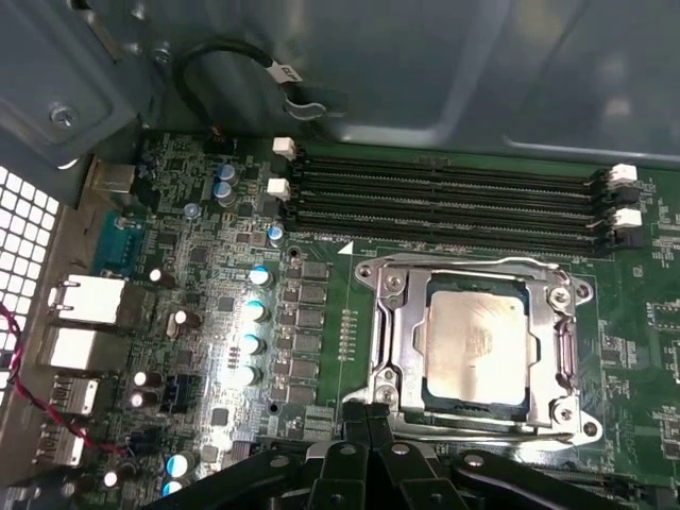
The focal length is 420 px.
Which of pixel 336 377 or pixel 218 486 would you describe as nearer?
pixel 218 486

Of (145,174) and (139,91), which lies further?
(145,174)

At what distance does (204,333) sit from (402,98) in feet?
0.423

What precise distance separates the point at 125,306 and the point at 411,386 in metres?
0.114

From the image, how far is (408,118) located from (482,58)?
1.80 inches

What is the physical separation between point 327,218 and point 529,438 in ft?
0.400

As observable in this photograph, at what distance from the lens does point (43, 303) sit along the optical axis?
0.150 metres

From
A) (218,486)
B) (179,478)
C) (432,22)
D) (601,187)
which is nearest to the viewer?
(218,486)

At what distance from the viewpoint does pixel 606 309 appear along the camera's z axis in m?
0.179

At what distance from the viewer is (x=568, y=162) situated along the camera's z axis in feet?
0.639

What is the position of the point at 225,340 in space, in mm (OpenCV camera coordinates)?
(-47, 34, 178)

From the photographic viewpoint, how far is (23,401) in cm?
14.5

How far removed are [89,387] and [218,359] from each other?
0.048 m

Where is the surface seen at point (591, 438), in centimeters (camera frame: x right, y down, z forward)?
(10.0, 7.0, 16.4)

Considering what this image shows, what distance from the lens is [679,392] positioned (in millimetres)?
169

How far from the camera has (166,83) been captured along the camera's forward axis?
0.551ft

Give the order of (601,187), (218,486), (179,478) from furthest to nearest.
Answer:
(601,187)
(179,478)
(218,486)

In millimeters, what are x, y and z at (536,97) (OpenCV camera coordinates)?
(77, -63, 162)

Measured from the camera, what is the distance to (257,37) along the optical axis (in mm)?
150

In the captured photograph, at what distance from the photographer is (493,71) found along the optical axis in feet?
0.497

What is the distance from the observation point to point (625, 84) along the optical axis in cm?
15.0

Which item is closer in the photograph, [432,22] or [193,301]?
[432,22]

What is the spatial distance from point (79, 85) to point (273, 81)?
0.227 feet
